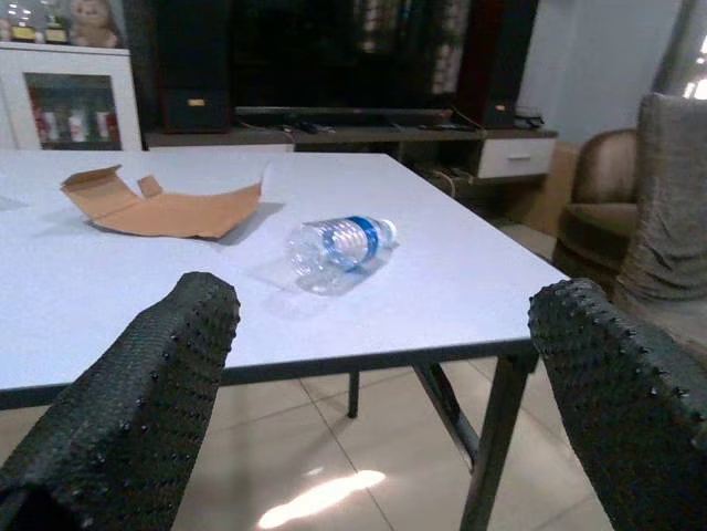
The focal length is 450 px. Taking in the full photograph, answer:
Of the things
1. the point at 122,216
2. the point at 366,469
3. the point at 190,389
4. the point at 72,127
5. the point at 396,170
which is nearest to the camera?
the point at 190,389

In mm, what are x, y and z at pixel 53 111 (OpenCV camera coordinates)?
(-870, -429, 1292)

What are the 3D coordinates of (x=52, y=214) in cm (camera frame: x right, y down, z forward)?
(-35.7, -5.4, 52.8)

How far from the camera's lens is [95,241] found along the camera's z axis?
0.47 meters

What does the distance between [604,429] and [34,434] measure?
0.277 feet

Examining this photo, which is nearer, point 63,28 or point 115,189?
point 115,189

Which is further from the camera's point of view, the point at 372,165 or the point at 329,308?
the point at 372,165

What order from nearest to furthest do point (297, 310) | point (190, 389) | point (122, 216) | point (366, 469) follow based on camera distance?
point (190, 389) → point (297, 310) → point (122, 216) → point (366, 469)

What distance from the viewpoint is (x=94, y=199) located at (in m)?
0.52

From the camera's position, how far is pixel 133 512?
0.06m

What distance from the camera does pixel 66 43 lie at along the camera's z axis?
1.27 meters

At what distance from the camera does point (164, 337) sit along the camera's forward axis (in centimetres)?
6.9

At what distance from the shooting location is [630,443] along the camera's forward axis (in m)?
0.07

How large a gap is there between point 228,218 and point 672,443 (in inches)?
20.14

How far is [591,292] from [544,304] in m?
0.01

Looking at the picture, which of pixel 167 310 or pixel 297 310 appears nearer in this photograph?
pixel 167 310

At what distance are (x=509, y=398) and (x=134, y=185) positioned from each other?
1.862 ft

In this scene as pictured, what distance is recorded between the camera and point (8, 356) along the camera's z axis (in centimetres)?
30.2

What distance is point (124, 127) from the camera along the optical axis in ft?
4.51

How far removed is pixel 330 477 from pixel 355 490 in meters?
0.07

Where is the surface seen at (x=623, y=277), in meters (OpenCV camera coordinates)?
(0.630, 0.041, 1.041)

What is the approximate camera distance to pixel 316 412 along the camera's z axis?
1223 mm

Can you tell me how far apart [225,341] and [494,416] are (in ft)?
1.45
